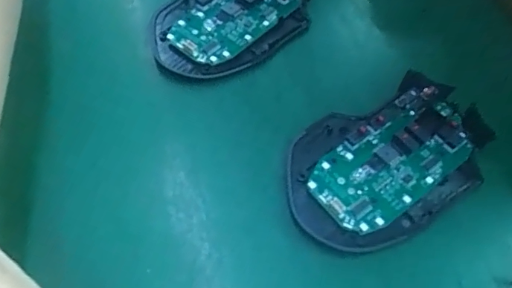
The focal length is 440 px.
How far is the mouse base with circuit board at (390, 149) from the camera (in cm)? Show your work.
Endpoints: (293, 220), (481, 116)
Physical size ~ 11.0 cm
Size in the image = sqrt((481 - 293)**2 + (220 - 116)**2) = 215 px
Depth = focal length * physical size / size in the image = 440 * 11.0 / 215 = 22.5 cm
